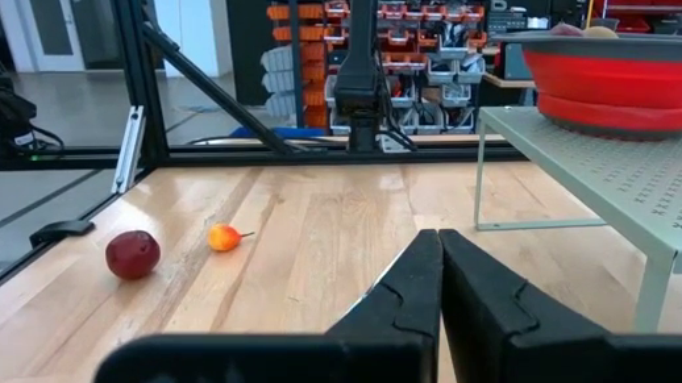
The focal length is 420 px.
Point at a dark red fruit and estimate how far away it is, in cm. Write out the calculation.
Pixel: (133, 252)
Edge pixels: (115, 237), (149, 271)
Span in pixels = sqrt((149 - 115)^2 + (271 - 237)^2) = 48 px
Physical span: about 4.7 cm
Distance = focal length * physical span / span in pixels = 420 * 4.7 / 48 = 41.1 cm
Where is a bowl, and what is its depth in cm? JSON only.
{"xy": [627, 87], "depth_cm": 32.3}
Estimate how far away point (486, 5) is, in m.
2.392
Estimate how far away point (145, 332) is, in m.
0.352
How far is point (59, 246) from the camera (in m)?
0.482
